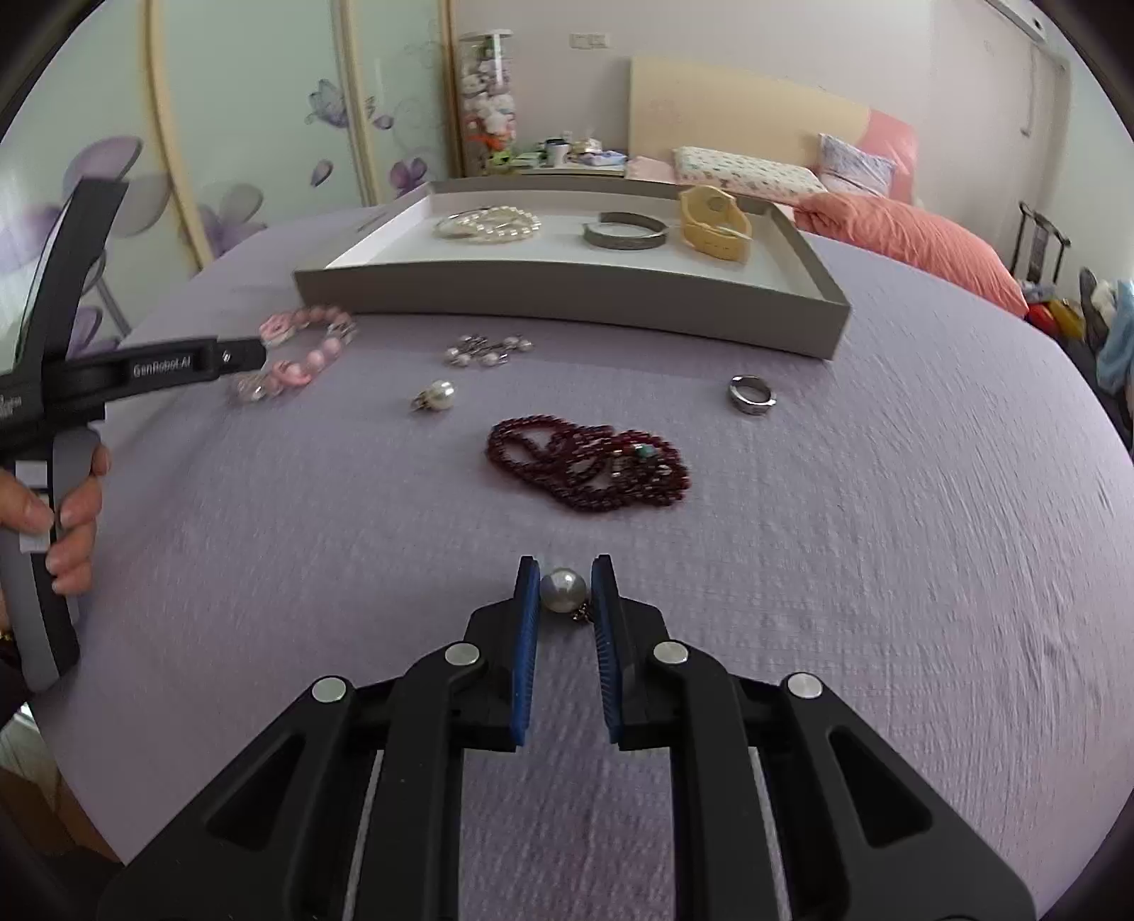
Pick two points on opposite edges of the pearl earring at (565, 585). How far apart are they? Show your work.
Actual size ≈ 1.4 cm
Edges: (565, 567), (565, 614)
Size in the image = 614 - 567 = 47 px
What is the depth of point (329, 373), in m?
0.203
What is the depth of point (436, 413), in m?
0.179
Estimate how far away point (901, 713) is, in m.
0.090
